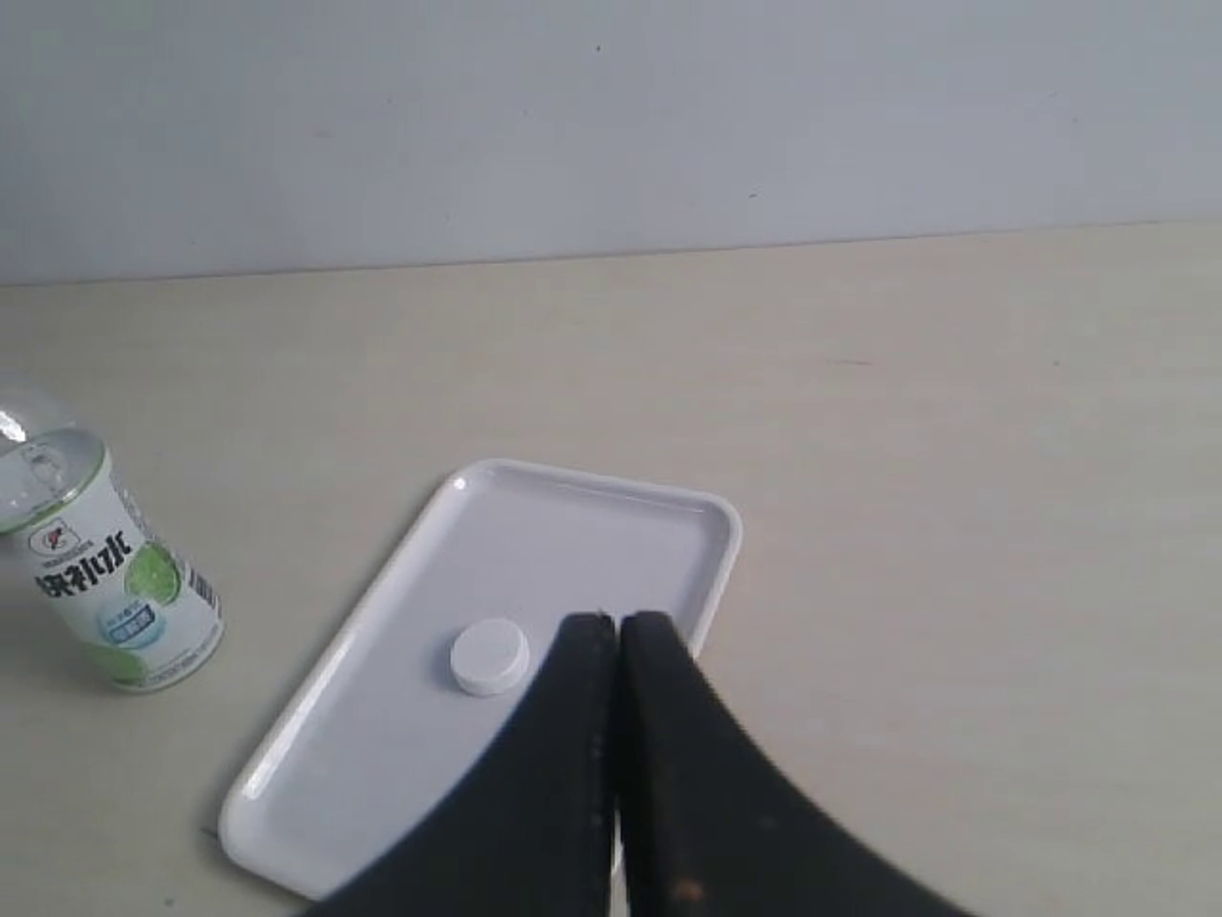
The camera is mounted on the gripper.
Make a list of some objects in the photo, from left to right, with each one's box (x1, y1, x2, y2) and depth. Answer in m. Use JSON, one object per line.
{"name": "clear plastic bottle", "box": [0, 374, 223, 692], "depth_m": 0.498}
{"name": "white tray", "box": [220, 460, 743, 898], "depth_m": 0.480}
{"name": "white bottle cap", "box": [451, 619, 529, 697], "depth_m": 0.485}

